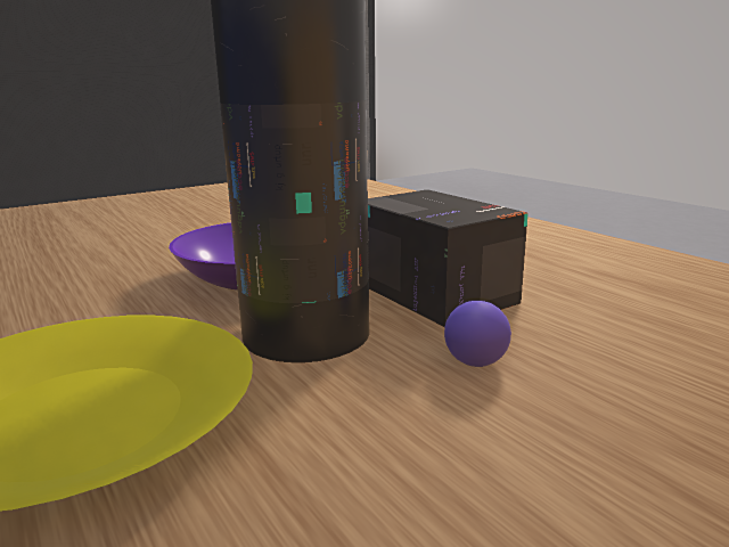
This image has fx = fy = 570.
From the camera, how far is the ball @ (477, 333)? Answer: 330 millimetres
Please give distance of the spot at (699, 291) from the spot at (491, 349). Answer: 241 millimetres
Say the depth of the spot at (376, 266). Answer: 464 millimetres
